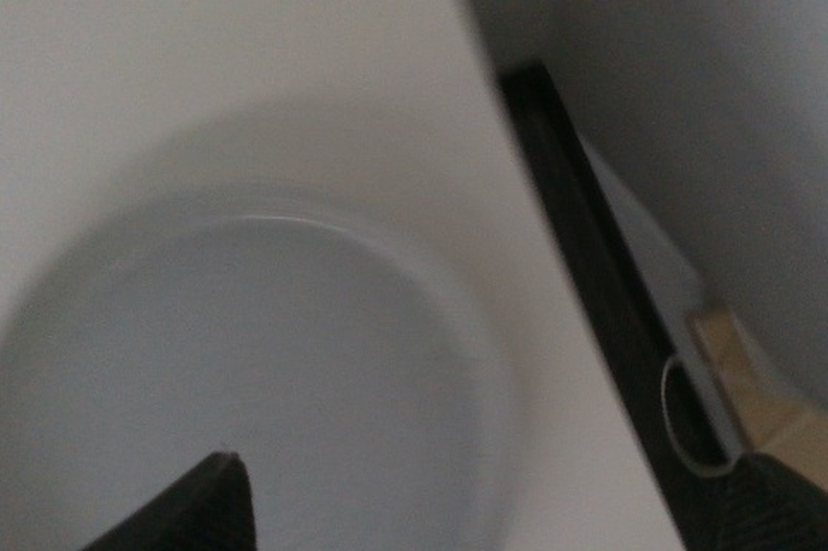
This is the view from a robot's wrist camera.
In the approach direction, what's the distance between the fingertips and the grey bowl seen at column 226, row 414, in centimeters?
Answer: 15.1 centimeters
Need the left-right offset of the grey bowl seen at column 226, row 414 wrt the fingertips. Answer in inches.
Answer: left: 3.3 inches
